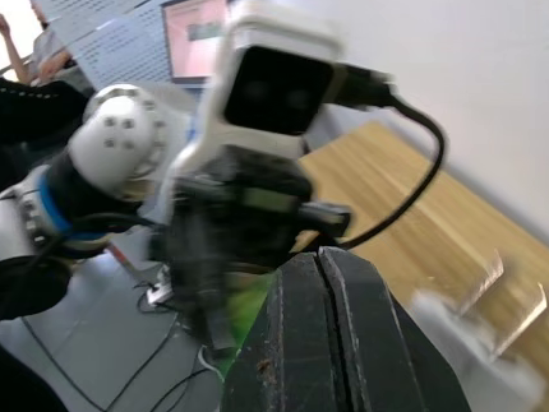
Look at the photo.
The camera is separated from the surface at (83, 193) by 29.8 centimetres.
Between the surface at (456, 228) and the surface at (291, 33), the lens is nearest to the surface at (291, 33).
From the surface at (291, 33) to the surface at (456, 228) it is 35.2 centimetres.
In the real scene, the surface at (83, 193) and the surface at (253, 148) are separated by 13.4 centimetres, point to point.
